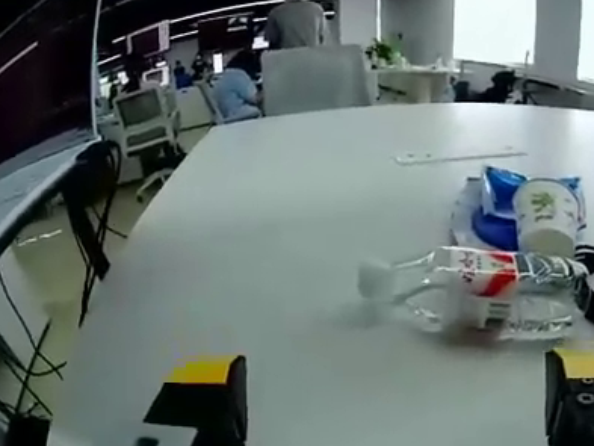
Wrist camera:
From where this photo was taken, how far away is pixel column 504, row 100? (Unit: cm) 209.4 centimetres
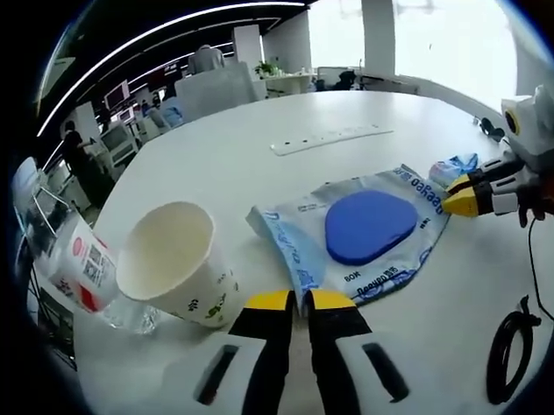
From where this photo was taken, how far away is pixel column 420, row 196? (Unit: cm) 17.2 centimetres
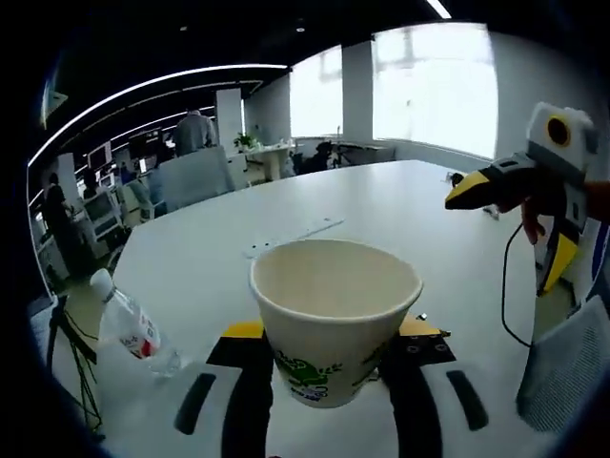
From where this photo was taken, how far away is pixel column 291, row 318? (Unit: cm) 6.1 centimetres
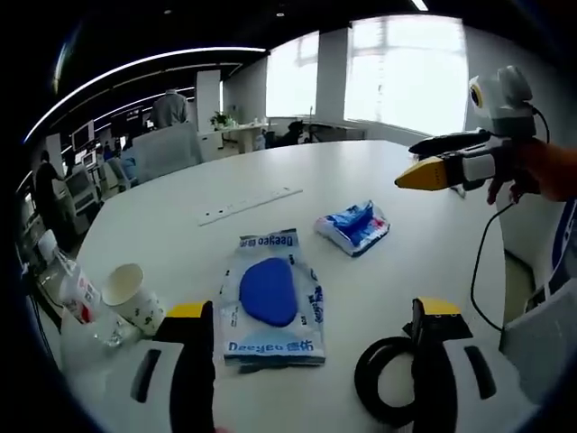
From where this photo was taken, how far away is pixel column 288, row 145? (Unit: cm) 246.8 centimetres
